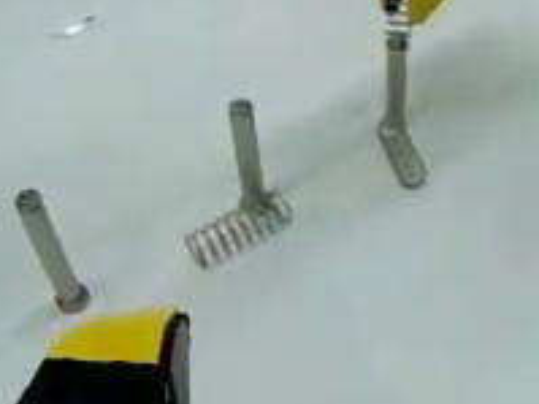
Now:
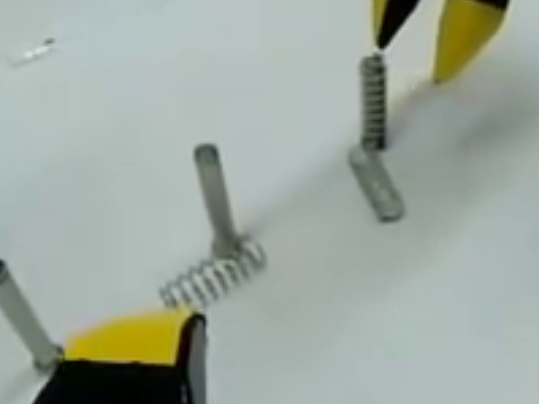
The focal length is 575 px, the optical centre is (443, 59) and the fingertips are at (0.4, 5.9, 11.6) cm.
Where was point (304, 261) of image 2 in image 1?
[327, 223]
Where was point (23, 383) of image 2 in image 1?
[42, 317]
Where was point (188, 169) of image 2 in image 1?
[220, 126]
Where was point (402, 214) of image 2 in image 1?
[423, 181]
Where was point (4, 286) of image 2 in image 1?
[36, 214]
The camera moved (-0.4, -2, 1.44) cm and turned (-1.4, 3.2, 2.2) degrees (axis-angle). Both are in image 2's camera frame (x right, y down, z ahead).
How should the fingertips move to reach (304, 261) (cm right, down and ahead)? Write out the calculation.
Same point in image 1: (327, 223)
Lens distortion: too large to triangulate
Depth by eye ≈ 25.0 cm
Right of the camera ≈ -6.4 cm
Down from the camera ≈ 9.4 cm
Offset = (right, down, depth) - fingertips = (-6.4, 9.4, 25.0) - (0.4, 5.9, 11.6) = (-6.8, 3.5, 13.4) cm
Between the fingers? no
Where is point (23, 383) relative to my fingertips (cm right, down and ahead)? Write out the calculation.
Same point in image 1: (42, 317)
Lens distortion: too large to triangulate
Depth by eye ≈ 16.1 cm
Right of the camera ≈ -17.4 cm
Down from the camera ≈ 13.4 cm
Offset = (right, down, depth) - fingertips = (-17.4, 13.4, 16.1) - (0.4, 5.9, 11.6) = (-17.8, 7.5, 4.5) cm
Between the fingers? no
